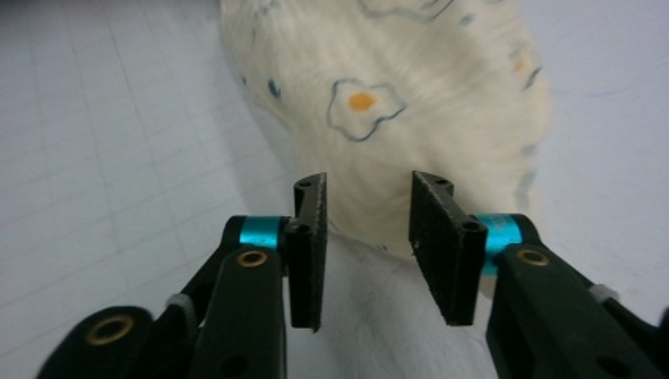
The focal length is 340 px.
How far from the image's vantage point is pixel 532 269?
64 millimetres

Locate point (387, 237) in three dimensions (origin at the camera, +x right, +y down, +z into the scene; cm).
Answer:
(1.9, 1.7, 12.0)

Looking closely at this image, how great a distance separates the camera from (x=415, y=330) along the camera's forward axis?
0.124 meters

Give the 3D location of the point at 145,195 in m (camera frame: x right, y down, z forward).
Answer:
(-0.087, 0.003, 0.157)

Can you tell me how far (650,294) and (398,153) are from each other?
111 millimetres

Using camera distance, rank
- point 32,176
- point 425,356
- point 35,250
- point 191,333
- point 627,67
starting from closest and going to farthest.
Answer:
point 191,333 → point 425,356 → point 35,250 → point 32,176 → point 627,67

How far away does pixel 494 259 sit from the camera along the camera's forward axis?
74 mm

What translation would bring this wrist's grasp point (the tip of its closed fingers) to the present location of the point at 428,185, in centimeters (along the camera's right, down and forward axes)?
(1.7, -0.8, -2.0)

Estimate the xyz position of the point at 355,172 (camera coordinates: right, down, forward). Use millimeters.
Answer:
(8, -6, 120)

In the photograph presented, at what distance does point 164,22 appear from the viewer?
0.231 m

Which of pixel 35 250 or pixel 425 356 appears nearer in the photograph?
pixel 425 356

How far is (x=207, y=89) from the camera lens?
19.4 cm

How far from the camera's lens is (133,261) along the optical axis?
140 millimetres

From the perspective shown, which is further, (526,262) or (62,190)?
(62,190)

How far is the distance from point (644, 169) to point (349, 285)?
148 millimetres

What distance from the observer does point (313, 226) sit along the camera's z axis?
7.4cm

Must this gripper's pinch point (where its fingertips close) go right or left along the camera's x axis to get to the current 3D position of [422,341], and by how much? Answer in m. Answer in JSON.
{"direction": "right", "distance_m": 0.023}

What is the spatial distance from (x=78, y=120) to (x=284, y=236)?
0.577ft

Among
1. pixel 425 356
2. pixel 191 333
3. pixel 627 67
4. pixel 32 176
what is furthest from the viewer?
pixel 627 67

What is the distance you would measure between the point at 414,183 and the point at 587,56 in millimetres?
175

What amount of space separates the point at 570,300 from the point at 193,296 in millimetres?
67

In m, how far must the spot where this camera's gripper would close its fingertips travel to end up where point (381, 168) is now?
0.016

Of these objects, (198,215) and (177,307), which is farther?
(198,215)

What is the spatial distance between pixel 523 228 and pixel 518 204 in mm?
52

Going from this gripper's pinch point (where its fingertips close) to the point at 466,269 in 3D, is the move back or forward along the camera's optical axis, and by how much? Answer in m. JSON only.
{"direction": "back", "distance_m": 0.042}

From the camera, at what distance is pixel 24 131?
0.592 ft

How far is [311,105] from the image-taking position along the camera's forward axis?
5.38 inches
